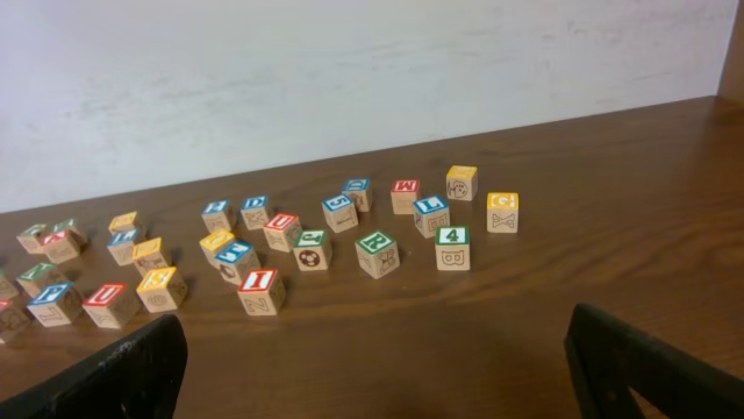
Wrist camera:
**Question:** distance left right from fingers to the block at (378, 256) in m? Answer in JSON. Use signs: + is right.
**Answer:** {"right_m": 0.008}

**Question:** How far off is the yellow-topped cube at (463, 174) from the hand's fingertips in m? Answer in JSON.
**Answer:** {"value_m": 0.376}

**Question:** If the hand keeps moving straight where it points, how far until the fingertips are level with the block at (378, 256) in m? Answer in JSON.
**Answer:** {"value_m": 0.226}

